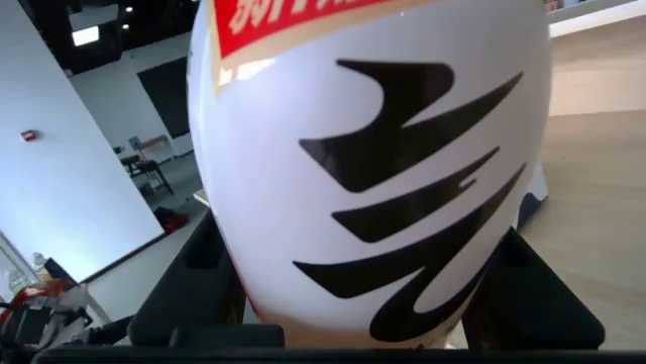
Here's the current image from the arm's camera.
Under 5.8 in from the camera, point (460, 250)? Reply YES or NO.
YES
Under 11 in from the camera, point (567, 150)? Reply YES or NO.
NO
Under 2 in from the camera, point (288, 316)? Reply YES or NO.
NO
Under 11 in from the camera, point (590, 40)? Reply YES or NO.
NO
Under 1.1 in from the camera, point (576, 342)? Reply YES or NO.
NO
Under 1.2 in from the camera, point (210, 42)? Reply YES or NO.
NO
